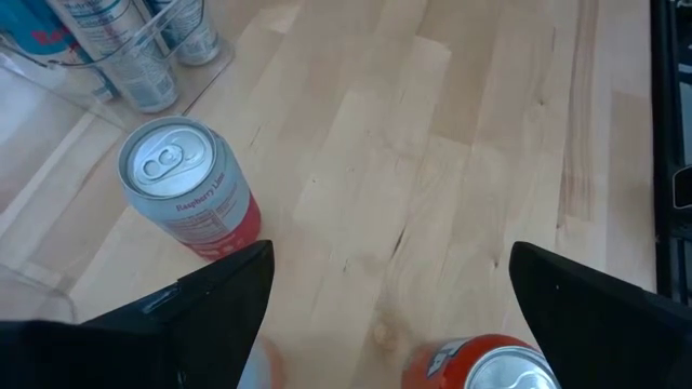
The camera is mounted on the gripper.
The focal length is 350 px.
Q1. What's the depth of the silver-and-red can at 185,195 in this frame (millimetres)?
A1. 196 millimeters

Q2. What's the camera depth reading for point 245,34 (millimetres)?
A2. 405 millimeters

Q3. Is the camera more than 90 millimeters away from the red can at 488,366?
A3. yes

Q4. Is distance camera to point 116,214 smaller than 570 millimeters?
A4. yes

